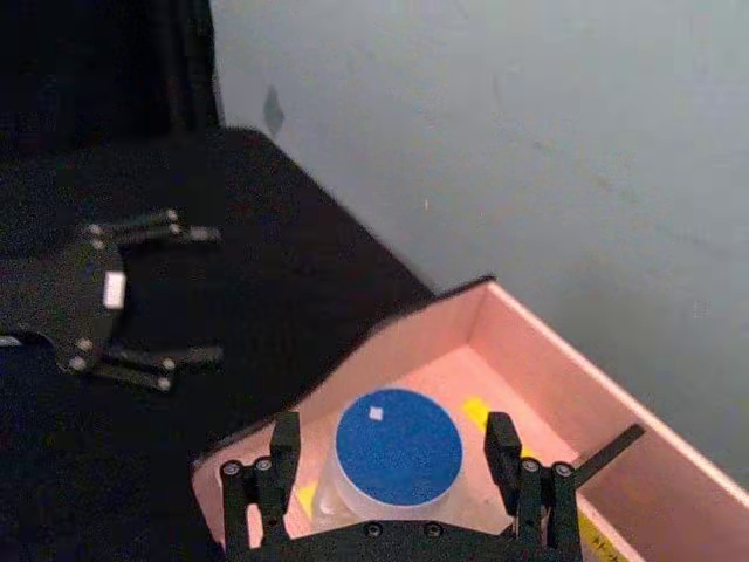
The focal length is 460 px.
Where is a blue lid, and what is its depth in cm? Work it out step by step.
Pixel: (399, 451)
Edge pixels: (335, 447), (461, 447)
Apparent span = 461 - 335 = 126 px
True span ≈ 5.1 cm
Depth = focal length · true span / apparent span = 460 · 5.1 / 126 = 18.6 cm
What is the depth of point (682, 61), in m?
0.23
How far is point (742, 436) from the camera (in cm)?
27.3
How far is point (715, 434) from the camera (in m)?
0.29
